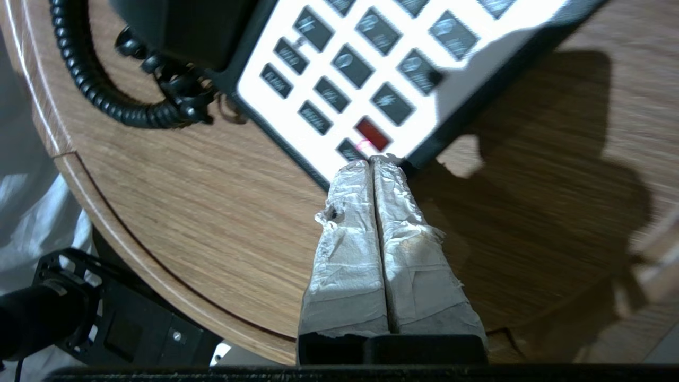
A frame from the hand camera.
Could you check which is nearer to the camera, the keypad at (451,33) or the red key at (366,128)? keypad
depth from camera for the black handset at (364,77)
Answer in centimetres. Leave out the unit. 12.1
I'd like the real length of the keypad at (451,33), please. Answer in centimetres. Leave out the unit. 1.3
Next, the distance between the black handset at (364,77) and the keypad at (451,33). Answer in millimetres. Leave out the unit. 32
